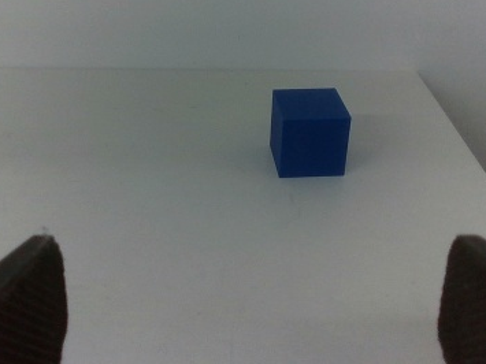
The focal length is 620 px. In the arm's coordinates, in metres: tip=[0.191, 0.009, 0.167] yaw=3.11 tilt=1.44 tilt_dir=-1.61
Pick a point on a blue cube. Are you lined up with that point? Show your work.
Blue cube: pixel (311, 118)
Where the gripper would land if lowered vertically: below the picture
Gap right in the picture ~ 0.062 m
Gap up in the picture ~ 0.306 m
Picture right, in the arm's axes = (cos(yaw), sin(yaw)) = (cos(3.11), sin(3.11)) = (-1.000, 0.032)
Picture up, in the arm's axes = (-sin(yaw), cos(yaw)) = (-0.032, -1.000)
Move = gap right * picture right + gap up * picture up = 0.062 * (-1.000, 0.032) + 0.306 * (-0.032, -1.000) = (-0.072, -0.304) m
Goal = tip + move = (0.191, 0.009) + (-0.072, -0.304) = (0.119, -0.295) m
Distance to move = sqrt((-0.072)**2 + (-0.304)**2) = 0.312 m
Lined up (within 0.02 m)? 0.312 >= 0.02, so no
